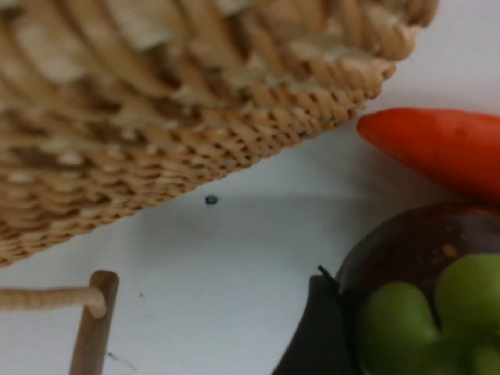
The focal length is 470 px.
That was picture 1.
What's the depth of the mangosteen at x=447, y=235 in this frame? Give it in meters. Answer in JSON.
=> {"answer_m": 0.095}
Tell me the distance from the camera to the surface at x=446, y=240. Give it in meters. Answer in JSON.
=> {"answer_m": 0.094}
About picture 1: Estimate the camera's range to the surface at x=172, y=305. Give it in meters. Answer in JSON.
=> {"answer_m": 0.148}
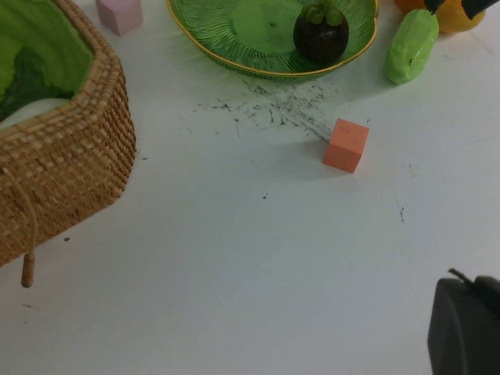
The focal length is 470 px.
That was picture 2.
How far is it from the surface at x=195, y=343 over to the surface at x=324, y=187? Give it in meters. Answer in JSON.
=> {"answer_m": 0.197}
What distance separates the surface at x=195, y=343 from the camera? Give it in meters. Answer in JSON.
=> {"answer_m": 0.379}
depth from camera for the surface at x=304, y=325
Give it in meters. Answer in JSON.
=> {"answer_m": 0.397}
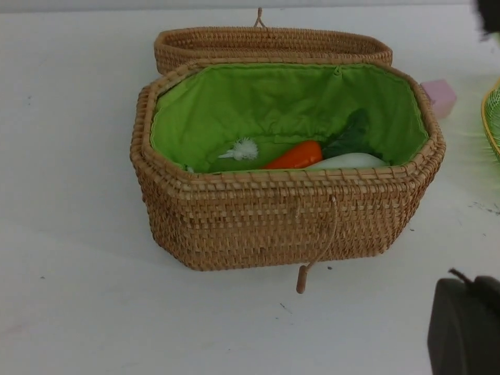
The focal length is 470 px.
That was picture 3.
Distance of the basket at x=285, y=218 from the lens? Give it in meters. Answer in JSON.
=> {"answer_m": 0.371}
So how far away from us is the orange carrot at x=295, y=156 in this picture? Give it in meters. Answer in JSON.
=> {"answer_m": 0.485}
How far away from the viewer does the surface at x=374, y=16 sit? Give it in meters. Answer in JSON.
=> {"answer_m": 0.767}
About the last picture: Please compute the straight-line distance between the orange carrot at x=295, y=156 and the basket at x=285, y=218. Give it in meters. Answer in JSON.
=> {"answer_m": 0.129}
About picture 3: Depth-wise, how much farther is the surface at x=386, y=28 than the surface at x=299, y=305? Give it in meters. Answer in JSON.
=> {"answer_m": 0.311}
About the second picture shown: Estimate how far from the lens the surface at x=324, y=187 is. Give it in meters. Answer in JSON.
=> {"answer_m": 0.474}
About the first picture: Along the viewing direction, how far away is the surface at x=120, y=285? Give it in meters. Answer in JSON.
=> {"answer_m": 0.151}
